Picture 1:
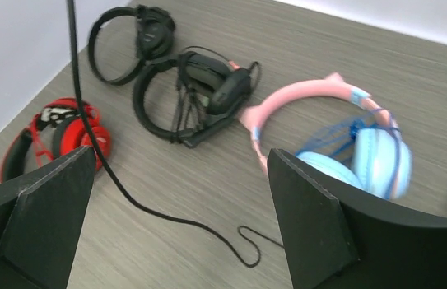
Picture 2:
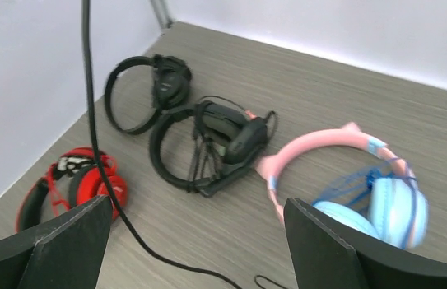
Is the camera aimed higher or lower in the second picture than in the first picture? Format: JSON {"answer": "higher"}
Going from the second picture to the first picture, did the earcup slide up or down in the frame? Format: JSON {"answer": "up"}
